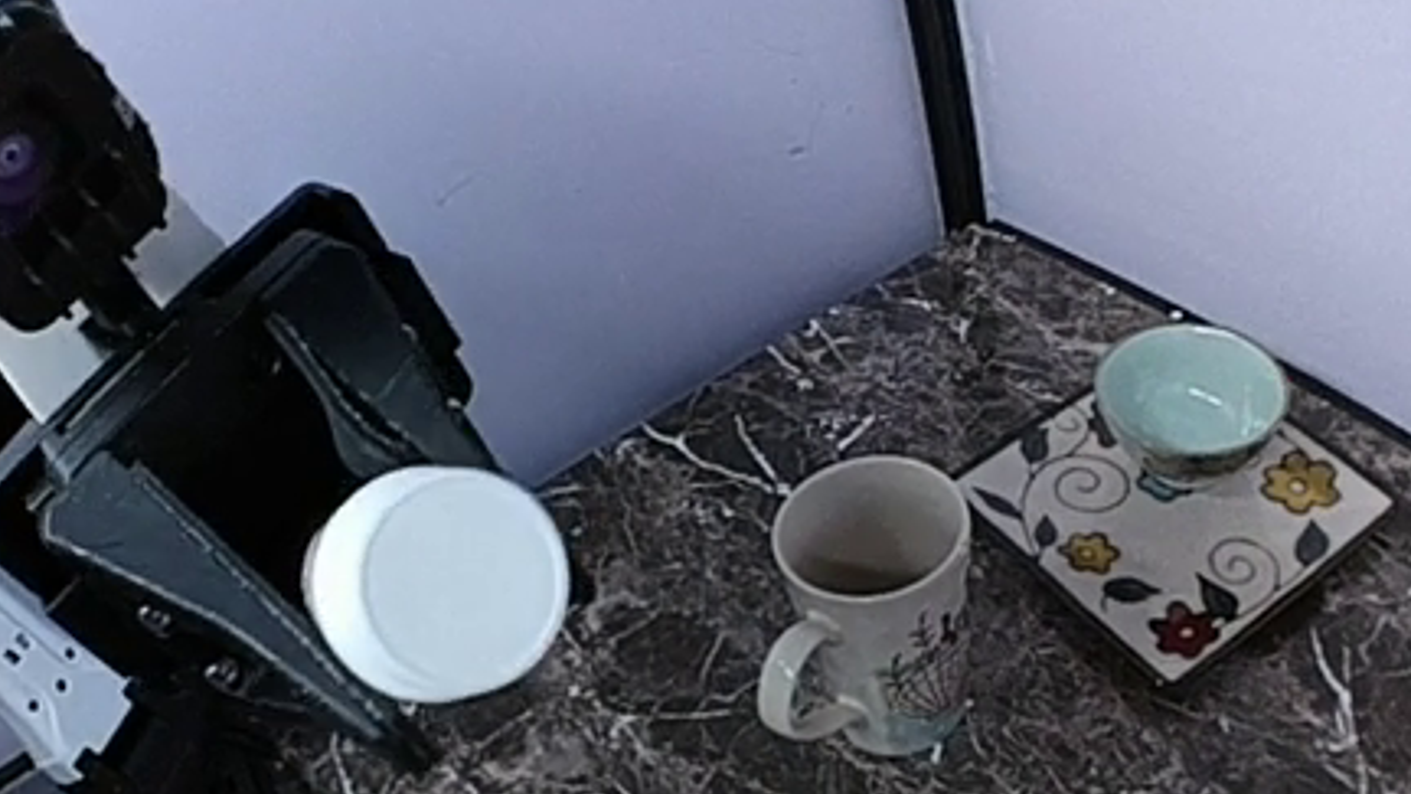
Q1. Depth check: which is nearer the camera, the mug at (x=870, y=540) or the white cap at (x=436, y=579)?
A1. white cap

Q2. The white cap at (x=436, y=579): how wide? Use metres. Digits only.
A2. 0.034

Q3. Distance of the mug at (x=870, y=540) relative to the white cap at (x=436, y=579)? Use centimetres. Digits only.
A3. 43.0

